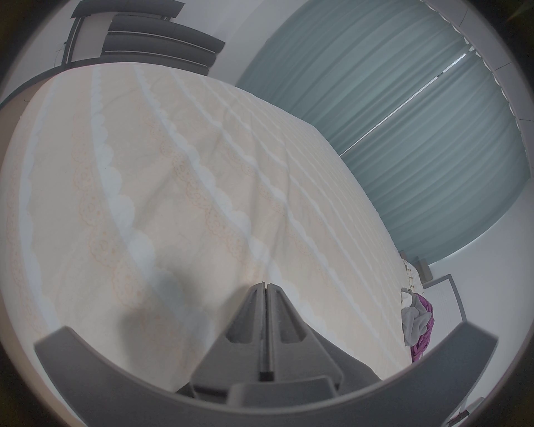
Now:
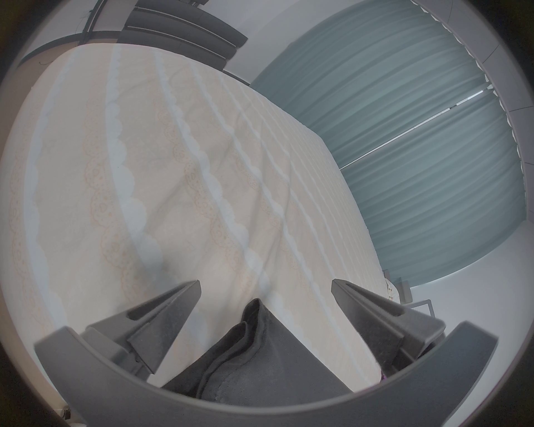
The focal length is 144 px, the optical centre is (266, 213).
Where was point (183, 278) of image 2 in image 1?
[180, 274]
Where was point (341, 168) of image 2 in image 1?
[341, 155]
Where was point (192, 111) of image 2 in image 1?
[177, 111]
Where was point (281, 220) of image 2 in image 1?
[284, 205]
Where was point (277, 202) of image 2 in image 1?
[277, 188]
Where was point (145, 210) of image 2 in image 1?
[133, 205]
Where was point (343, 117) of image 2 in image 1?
[333, 103]
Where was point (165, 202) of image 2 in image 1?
[154, 196]
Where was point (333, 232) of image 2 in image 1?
[342, 215]
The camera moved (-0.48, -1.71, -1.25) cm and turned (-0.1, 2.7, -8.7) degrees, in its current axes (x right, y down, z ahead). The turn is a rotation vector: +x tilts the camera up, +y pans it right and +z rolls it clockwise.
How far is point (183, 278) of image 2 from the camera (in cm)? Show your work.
In image 1: (180, 274)
Lens distortion: too large to triangulate
Depth ≈ 9.0 cm
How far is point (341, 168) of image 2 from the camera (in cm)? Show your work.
In image 1: (341, 155)
Lens distortion: too large to triangulate
Depth ≈ 135.5 cm
